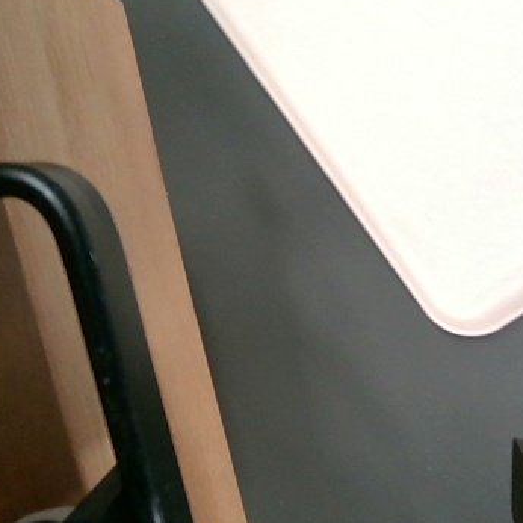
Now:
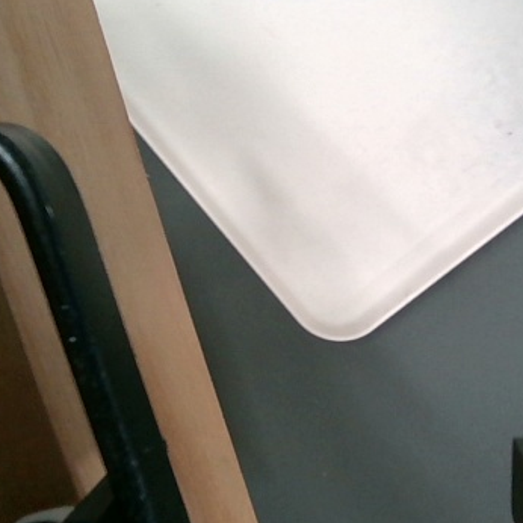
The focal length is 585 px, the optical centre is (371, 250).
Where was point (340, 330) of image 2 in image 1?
[467, 324]
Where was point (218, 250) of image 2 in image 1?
[347, 236]
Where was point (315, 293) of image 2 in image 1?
[443, 287]
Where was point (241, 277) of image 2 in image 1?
[367, 265]
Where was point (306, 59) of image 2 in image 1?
[460, 50]
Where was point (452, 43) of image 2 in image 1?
out of view
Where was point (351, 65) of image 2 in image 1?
[505, 60]
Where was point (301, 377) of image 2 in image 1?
[418, 369]
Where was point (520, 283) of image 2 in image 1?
out of view
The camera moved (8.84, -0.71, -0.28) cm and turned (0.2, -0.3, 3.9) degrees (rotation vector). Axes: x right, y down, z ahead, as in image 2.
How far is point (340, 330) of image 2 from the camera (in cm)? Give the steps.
In image 1: (467, 324)
Lens distortion: small
With the camera's turn undone = (467, 324) rotated by (-0.2, 0.3, -3.9) degrees = (475, 319)
Disparity in x = 475 − 340 = 135 px
Pixels from centre = 475 − 371 = 104 px
Depth = (focal length × move right − pixels from centre × move ahead) / disparity = (585 × 8.84 − 104 × (-0.28)) / 135 = (5171.4 − (-29.12)) / 135 = 5200.52 / 135 = 38.5 cm
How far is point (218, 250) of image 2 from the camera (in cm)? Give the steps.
In image 1: (347, 236)
Lens distortion: small
With the camera's turn undone = (347, 236) rotated by (-0.2, 0.3, -3.9) degrees = (349, 240)
Disparity in x = 349 − 218 = 131 px
Pixels from centre = 349 − 371 = -22 px
Depth = (focal length × move right − pixels from centre × move ahead) / disparity = (585 × 8.84 − (-22) × (-0.28)) / 131 = (5171.4 − 6.16) / 131 = 5165.24 / 131 = 39.4 cm
